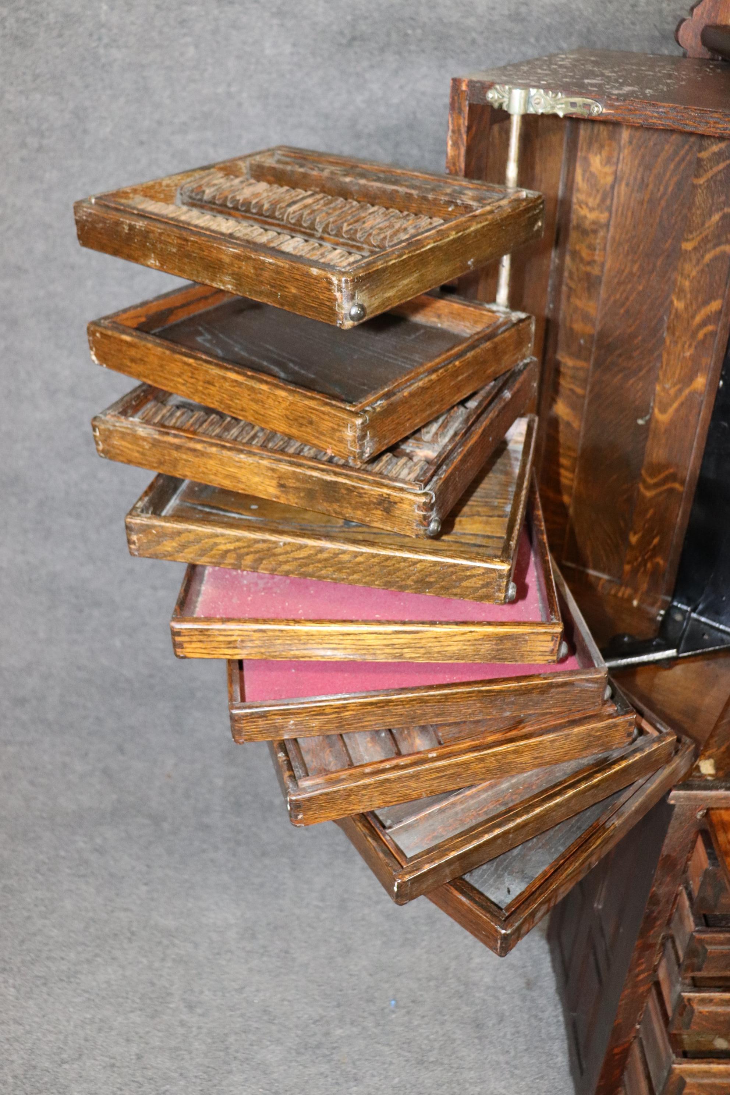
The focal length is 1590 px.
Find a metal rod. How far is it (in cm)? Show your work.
Pixel: (511, 180)
Endpoints: (502, 307), (518, 88)
Size in the image = sqrt((518 - 502)**2 + (307 - 88)**2) = 220 px
True size ~ 17.7 cm
Depth = focal length * true size / size in the image = 1590 * 17.7 / 220 = 127.9 cm
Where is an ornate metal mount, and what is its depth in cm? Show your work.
Pixel: (543, 102)
Endpoints: (487, 94), (602, 110)
Size in the image = sqrt((602 - 487)**2 + (110 - 94)**2) = 116 px
True size ~ 8.9 cm
Depth = focal length * true size / size in the image = 1590 * 8.9 / 116 = 122.0 cm
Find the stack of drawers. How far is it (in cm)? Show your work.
Pixel: (372, 520)
Endpoints: (224, 164), (531, 925)
Size in the image = sqrt((531 - 224)**2 + (925 - 164)**2) = 821 px
True size ~ 61.8 cm
Depth = focal length * true size / size in the image = 1590 * 61.8 / 821 = 119.7 cm
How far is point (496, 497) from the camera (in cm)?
126.4
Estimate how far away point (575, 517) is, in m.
1.459
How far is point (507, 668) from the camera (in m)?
1.227
